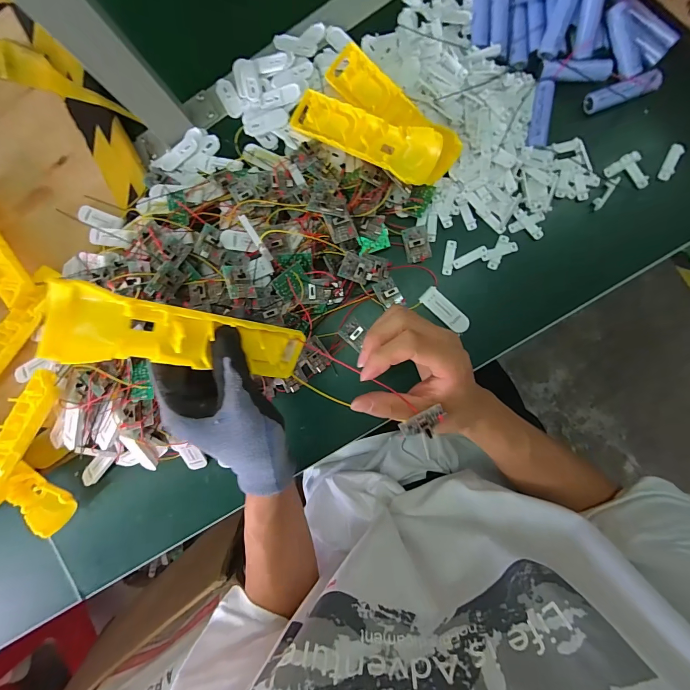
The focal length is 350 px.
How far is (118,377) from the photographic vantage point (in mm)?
338

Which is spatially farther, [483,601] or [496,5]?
[496,5]

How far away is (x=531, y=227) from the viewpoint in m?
0.369

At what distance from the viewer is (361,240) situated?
0.380 meters

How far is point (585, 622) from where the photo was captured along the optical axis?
21.6 cm

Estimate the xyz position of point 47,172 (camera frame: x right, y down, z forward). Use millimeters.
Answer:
(-354, -206, 420)

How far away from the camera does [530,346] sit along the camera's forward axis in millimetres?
1051

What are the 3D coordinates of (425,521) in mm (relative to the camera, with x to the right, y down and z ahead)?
(81, 177, 356)

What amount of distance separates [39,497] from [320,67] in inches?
22.87

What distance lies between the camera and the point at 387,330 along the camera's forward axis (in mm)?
261

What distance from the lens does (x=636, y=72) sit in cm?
34.2

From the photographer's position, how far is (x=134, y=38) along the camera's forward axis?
52.0 cm

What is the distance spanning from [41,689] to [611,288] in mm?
1746

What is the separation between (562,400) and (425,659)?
0.994 meters

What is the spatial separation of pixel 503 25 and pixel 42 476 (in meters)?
0.701

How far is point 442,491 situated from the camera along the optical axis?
14.64 inches

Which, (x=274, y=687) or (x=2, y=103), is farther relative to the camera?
(x=2, y=103)

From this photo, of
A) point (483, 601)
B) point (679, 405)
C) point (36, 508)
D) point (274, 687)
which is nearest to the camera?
point (274, 687)

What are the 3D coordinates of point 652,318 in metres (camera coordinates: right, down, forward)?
(0.918, -0.078, 1.057)

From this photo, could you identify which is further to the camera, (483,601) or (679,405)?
(679,405)

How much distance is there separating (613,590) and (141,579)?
54.31 inches

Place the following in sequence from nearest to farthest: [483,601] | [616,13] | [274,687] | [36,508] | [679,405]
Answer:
[274,687]
[483,601]
[616,13]
[36,508]
[679,405]

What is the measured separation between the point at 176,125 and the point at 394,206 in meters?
0.260
